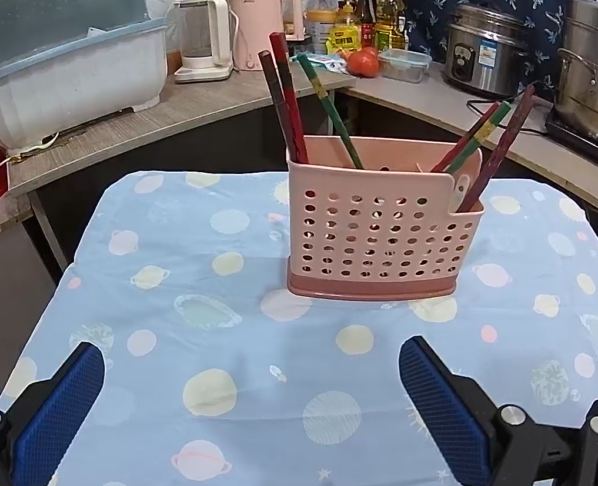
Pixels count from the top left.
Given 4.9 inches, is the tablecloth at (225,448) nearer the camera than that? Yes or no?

No

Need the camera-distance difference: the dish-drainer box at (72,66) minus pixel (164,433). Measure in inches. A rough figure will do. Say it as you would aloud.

Nine inches

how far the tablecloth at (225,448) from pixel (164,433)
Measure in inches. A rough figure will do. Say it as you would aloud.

Two inches

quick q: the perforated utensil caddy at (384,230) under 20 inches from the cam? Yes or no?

Yes

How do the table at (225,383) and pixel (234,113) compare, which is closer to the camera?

The table at (225,383)

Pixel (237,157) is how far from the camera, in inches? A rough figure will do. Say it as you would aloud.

Forty-six inches

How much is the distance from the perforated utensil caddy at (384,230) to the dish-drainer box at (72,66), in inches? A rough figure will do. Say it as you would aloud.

Twenty-two inches

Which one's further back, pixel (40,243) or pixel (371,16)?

Pixel (371,16)

